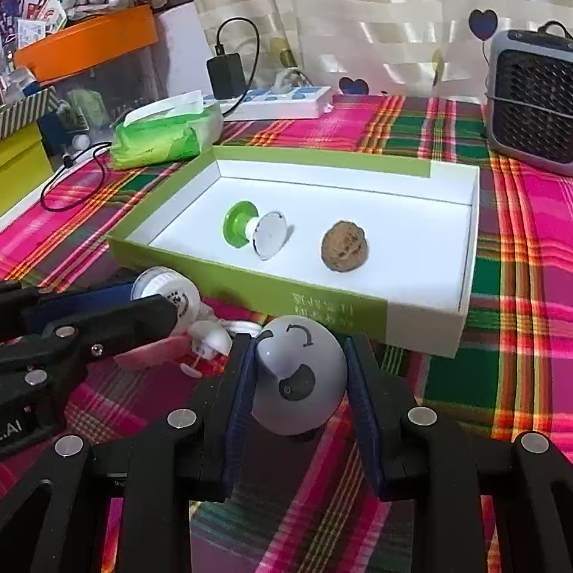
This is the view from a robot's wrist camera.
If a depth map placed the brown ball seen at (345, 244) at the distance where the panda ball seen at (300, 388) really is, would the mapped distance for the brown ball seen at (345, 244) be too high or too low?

too low

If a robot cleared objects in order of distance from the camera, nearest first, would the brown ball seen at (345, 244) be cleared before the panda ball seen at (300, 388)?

no

